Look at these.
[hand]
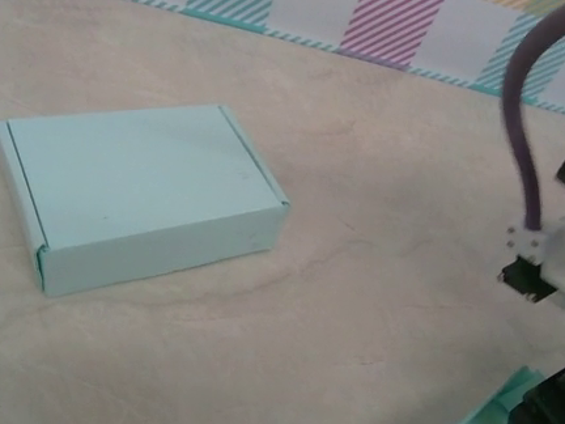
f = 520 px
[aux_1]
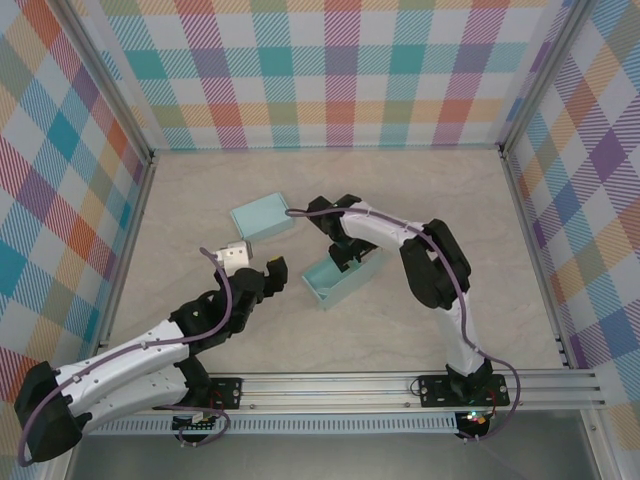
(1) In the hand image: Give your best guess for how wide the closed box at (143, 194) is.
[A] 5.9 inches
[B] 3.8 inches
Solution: A
